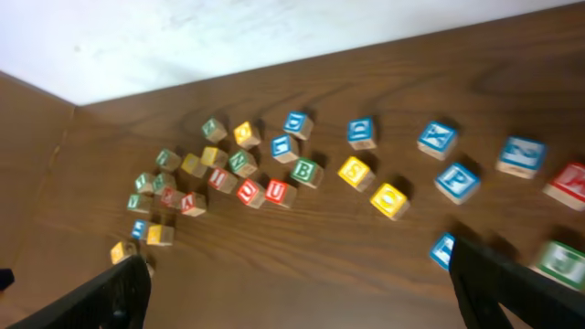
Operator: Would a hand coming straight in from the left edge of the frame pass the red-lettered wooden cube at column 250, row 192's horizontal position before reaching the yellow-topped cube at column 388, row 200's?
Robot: yes
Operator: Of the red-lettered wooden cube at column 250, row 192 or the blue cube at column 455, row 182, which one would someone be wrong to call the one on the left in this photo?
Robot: the blue cube
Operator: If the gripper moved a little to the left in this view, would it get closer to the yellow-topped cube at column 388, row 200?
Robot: no
